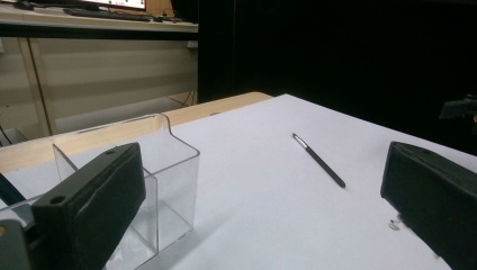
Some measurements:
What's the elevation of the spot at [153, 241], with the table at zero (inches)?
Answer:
~0.9 inches.
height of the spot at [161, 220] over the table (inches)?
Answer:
~1.6 inches.
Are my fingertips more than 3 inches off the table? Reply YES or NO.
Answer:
YES.
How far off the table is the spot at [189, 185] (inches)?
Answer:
~2.4 inches.
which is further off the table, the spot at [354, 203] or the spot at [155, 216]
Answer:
The spot at [155, 216].
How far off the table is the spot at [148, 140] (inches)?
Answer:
~3.3 inches.
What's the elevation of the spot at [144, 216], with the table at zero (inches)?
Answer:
~2.1 inches.
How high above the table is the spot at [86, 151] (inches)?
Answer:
~3.4 inches.
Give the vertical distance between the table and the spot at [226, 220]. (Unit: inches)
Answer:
~0.0 inches.
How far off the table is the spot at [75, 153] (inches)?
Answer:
~3.5 inches.
